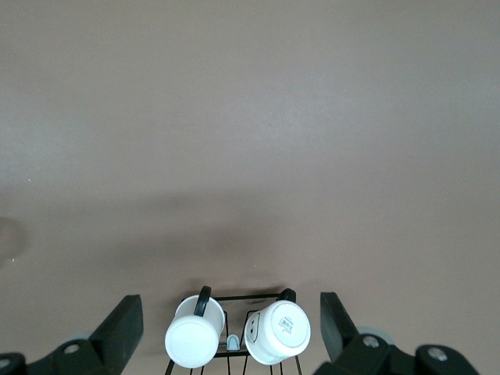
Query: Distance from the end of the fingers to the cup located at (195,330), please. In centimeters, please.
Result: 36.1 centimeters
